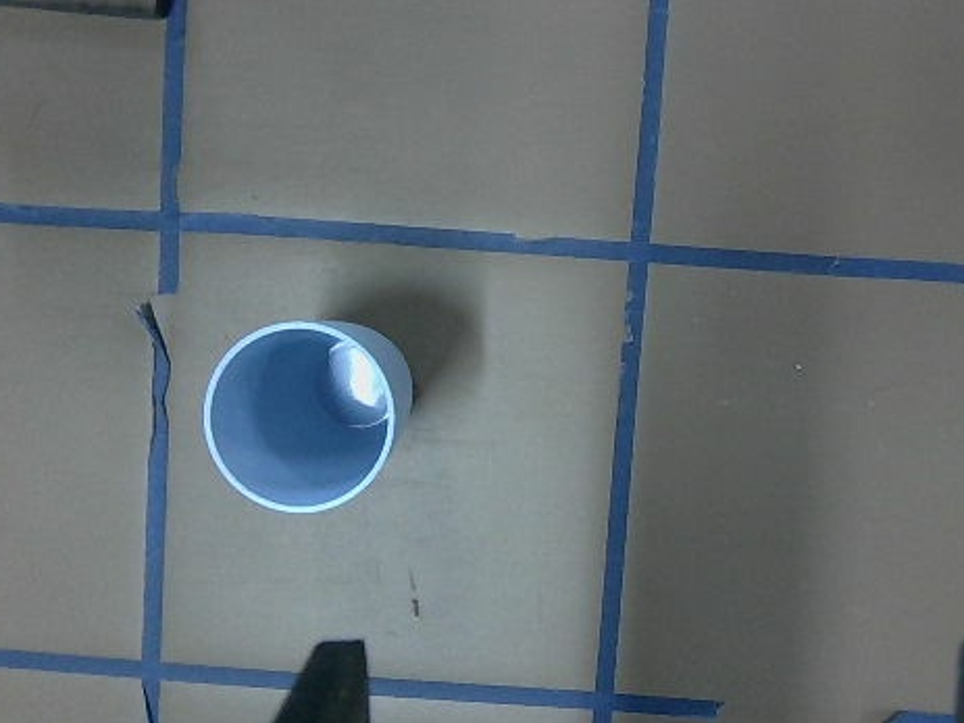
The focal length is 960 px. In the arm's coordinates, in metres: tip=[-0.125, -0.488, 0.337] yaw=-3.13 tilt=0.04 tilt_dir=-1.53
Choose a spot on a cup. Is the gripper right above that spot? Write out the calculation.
Cup: at (309, 403)
Spot straight below the gripper: (605, 383)
Offset right in the image ~ -0.152 m
Offset up in the image ~ -0.007 m
Image right, in the arm's axes = (cos(yaw), sin(yaw)) = (cos(-3.13), sin(-3.13)) = (-1.000, -0.012)
Image up, in the arm's axes = (-sin(yaw), cos(yaw)) = (0.012, -1.000)
Move = offset right * image right + offset up * image up = -0.152 * (-1.000, -0.012) + (-0.007) * (0.012, -1.000) = (0.152, 0.009) m
Goal = tip + move = (-0.125, -0.488) + (0.152, 0.009) = (0.027, -0.479) m
Length of the move = sqrt(0.152**2 + 0.009**2) = 0.152 m
Lined up (within 0.02 m)? 0.152 >= 0.02, so no
